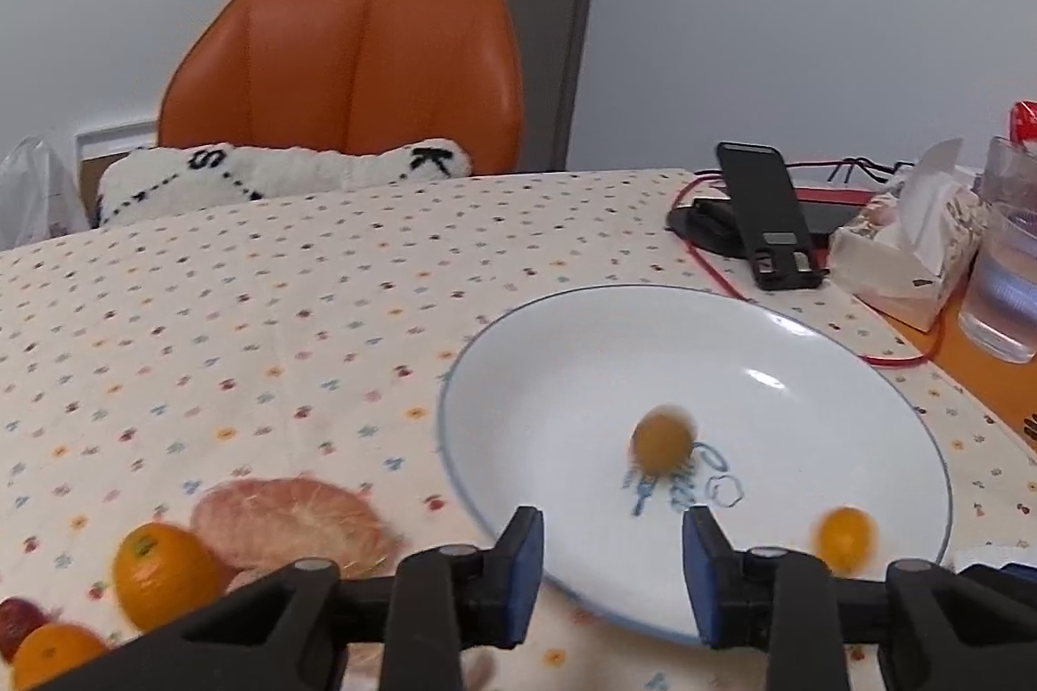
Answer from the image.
The white plate has a depth from the camera of 307mm.
From where the picture was taken, the small orange fruit @ (165, 572) is about 164mm away.
A gripper closing on the brown round fruit @ (665, 439) needs an opening of about 28mm.
